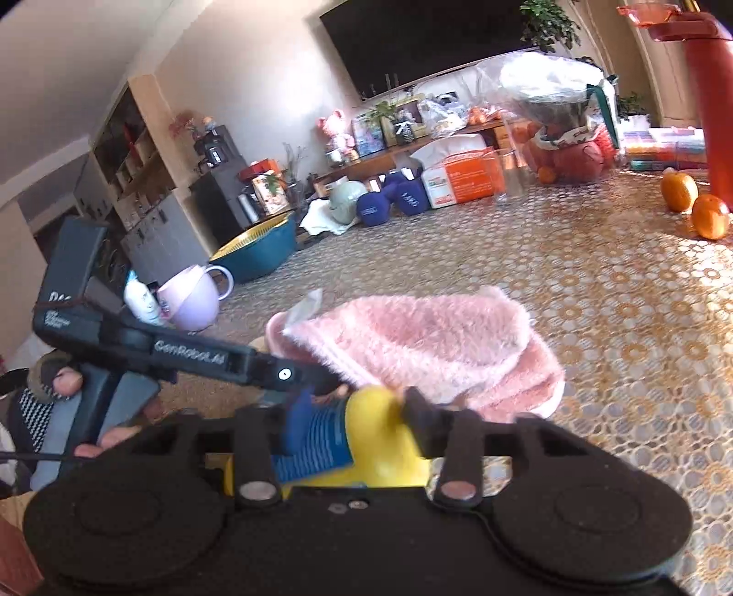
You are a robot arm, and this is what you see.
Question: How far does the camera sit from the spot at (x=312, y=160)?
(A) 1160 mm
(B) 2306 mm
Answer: (B) 2306 mm

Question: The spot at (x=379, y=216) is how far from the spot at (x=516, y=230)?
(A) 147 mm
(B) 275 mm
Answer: (B) 275 mm

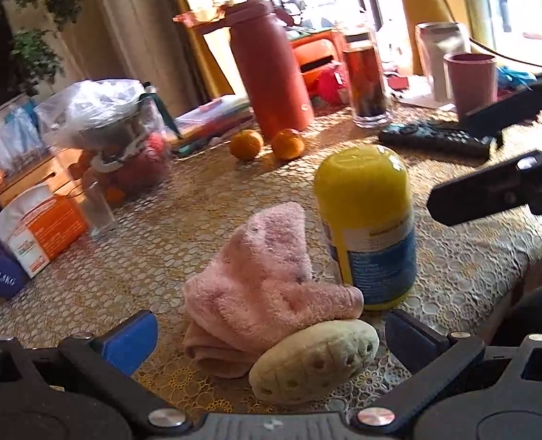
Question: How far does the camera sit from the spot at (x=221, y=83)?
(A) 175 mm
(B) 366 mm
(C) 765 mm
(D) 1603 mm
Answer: (D) 1603 mm

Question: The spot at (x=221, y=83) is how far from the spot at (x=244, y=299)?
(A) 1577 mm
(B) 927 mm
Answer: (A) 1577 mm

